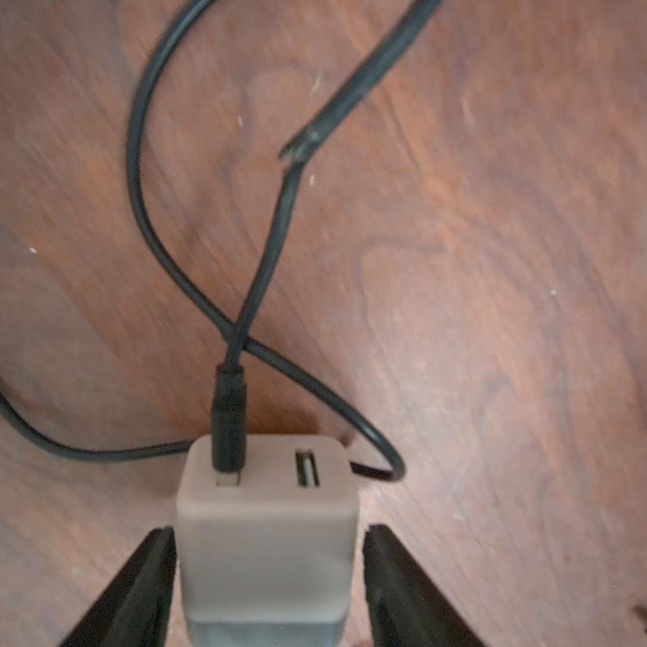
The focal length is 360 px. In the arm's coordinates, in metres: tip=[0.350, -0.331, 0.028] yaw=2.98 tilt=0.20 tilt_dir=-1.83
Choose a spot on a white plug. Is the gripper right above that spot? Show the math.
White plug: at (264, 533)
Where the gripper would land: (273, 536)
Gap right in the picture ≈ -0.002 m
Gap up in the picture ≈ 0.012 m
Picture right, in the arm's axes = (cos(yaw), sin(yaw)) = (cos(2.98), sin(2.98)) = (-0.987, 0.161)
Picture up, in the arm's axes = (-sin(yaw), cos(yaw)) = (-0.161, -0.987)
Move = gap right · picture right + gap up · picture up = -0.002 · (-0.987, 0.161) + 0.012 · (-0.161, -0.987) = (0.000, -0.012) m
New position = tip + move = (0.350, -0.331) + (0.000, -0.012) = (0.350, -0.343) m
Distance to move = √(0.000² + (-0.012)²) = 0.012 m
Lined up (within 0.02 m)? 0.012 < 0.02, so yes
